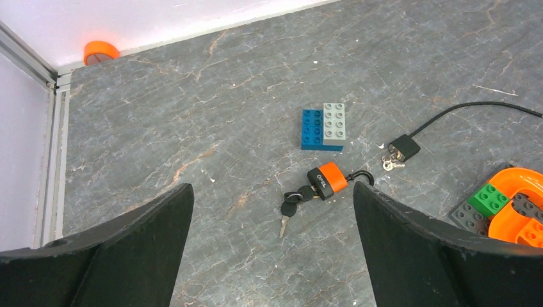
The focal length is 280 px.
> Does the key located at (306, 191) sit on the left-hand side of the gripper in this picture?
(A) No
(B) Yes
(A)
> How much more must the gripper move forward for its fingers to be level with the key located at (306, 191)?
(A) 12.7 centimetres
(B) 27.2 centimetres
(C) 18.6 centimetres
(A)
